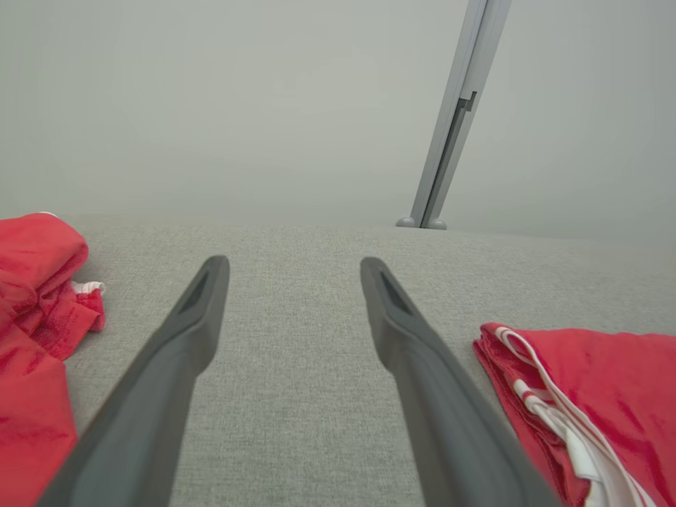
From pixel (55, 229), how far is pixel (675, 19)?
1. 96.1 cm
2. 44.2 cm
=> 1.
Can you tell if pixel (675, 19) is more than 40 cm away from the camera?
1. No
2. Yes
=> 2.
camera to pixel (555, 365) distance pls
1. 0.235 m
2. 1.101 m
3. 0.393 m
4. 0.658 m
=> 1.
